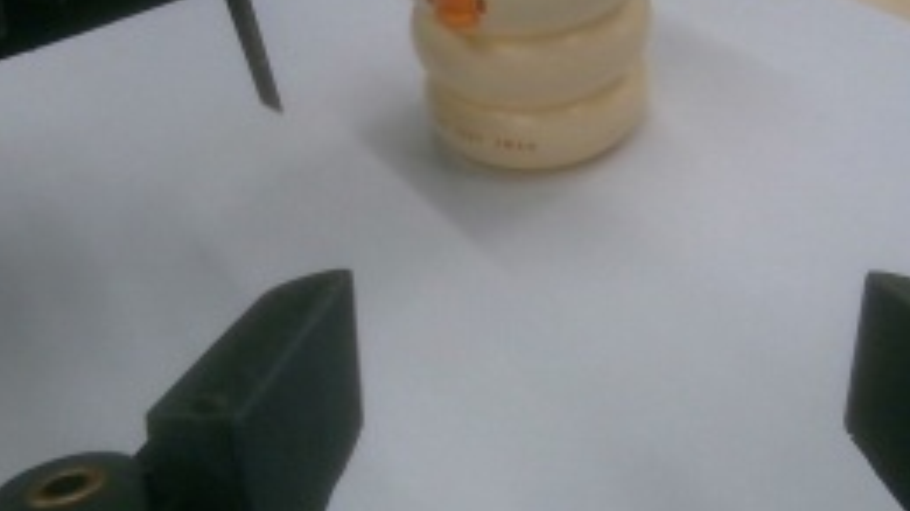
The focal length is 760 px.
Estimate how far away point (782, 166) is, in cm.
32.7
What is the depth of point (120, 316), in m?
0.293
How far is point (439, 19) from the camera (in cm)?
28.3
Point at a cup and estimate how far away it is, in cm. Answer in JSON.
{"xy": [530, 5], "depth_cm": 27.3}
